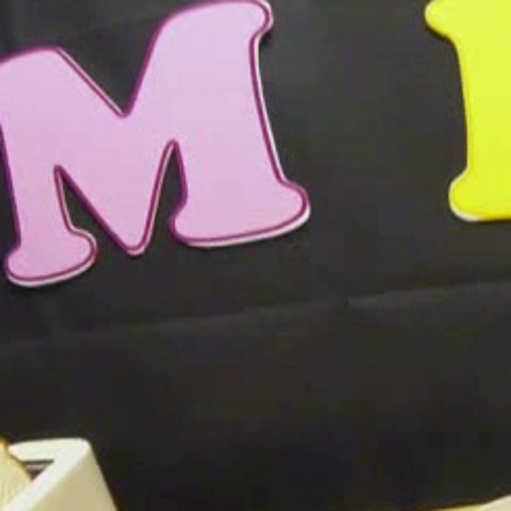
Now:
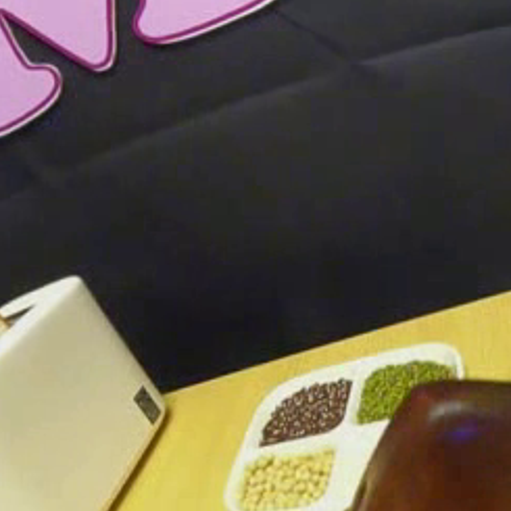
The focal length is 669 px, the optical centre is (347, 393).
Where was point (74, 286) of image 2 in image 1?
[84, 451]
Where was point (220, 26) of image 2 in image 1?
[241, 241]
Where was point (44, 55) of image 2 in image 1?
[87, 223]
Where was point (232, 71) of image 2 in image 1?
[241, 281]
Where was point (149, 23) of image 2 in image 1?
[183, 223]
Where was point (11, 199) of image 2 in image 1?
[23, 343]
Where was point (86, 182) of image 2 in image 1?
[94, 348]
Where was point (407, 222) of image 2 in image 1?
[356, 433]
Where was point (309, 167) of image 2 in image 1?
[288, 377]
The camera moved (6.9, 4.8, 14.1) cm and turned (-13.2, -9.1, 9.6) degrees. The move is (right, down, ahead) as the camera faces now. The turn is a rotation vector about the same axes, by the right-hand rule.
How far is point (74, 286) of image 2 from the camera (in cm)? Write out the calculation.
In image 1: (84, 451)
Lens distortion: too large to triangulate
Estimated depth ≈ 50.2 cm
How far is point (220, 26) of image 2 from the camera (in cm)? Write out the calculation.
In image 1: (241, 241)
Lens distortion: too large to triangulate
Estimated depth ≈ 51.2 cm
